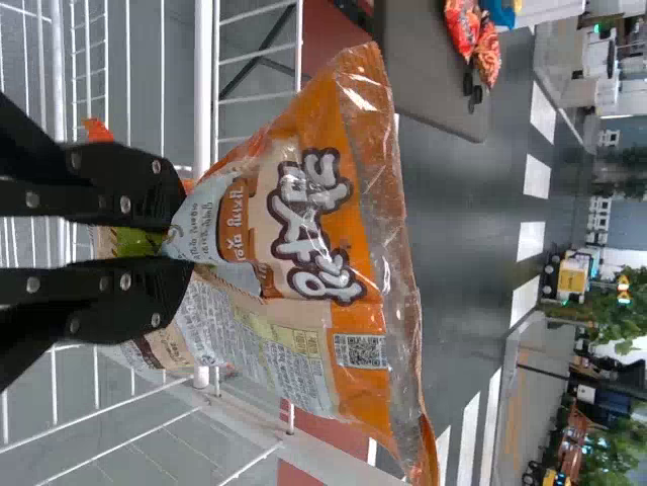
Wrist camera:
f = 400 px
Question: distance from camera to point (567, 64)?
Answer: about 5.01 m

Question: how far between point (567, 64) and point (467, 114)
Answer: about 4.96 m

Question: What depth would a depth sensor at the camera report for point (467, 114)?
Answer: about 1.23 m

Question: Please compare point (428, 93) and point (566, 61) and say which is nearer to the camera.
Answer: point (428, 93)

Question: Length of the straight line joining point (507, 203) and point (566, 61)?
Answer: about 2.24 m

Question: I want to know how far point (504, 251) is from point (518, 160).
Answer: about 1.05 m

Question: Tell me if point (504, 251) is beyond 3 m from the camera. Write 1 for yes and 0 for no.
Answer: 1

